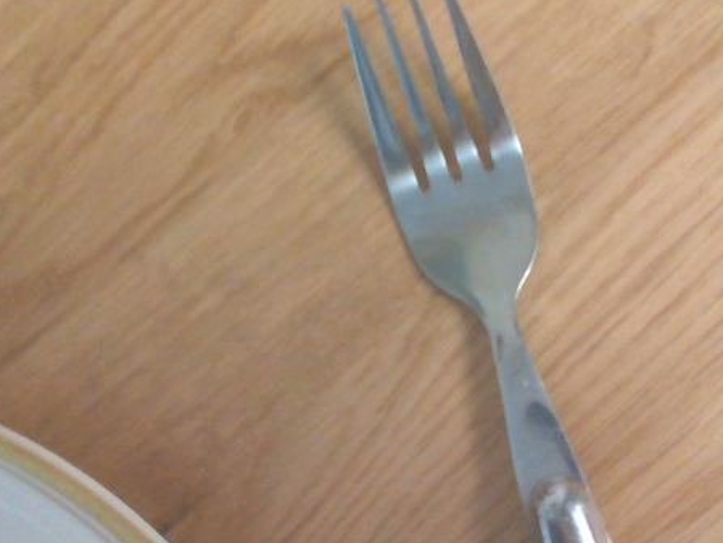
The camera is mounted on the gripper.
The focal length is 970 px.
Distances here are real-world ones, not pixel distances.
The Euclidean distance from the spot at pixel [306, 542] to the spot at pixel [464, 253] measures 6 centimeters.
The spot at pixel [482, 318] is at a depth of 19 centimeters.
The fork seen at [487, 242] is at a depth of 19 centimeters.
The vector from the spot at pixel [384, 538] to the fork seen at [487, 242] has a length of 6 centimeters.
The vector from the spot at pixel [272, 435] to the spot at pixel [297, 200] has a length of 5 centimeters.
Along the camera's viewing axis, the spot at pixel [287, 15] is 21 centimeters out.
